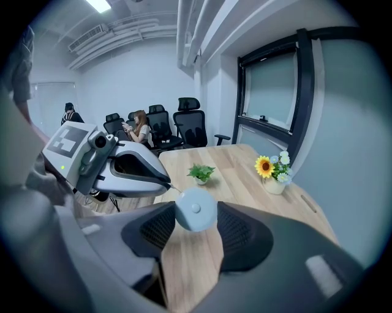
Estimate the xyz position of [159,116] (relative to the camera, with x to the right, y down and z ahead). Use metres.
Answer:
(-0.748, -0.830, 1.743)

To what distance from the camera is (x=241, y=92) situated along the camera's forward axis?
103.9 cm

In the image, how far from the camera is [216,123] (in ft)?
4.553

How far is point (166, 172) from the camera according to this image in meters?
0.126

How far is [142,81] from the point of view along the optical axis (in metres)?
1.544

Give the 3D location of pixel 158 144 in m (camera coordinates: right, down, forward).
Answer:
(-0.705, -0.243, 1.682)

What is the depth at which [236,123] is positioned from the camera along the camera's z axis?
1.295 metres

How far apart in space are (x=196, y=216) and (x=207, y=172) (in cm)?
28.4

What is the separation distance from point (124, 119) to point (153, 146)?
1072 millimetres

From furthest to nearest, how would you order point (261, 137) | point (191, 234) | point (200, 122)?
point (200, 122), point (261, 137), point (191, 234)

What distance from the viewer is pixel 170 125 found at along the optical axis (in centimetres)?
212.0

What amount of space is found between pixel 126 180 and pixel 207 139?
1942 millimetres

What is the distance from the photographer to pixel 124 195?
95 mm

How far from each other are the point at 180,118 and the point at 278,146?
112.7 cm

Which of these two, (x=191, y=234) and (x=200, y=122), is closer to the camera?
(x=191, y=234)

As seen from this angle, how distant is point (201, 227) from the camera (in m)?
0.091

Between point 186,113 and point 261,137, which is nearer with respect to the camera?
point 261,137
